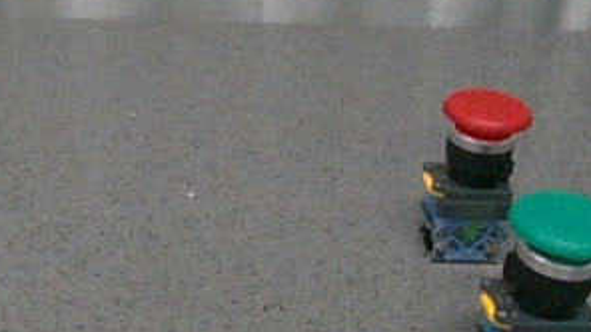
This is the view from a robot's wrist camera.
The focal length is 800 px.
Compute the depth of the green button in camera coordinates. about 26.6 centimetres
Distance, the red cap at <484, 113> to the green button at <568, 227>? about 9.1 centimetres
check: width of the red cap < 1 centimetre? no
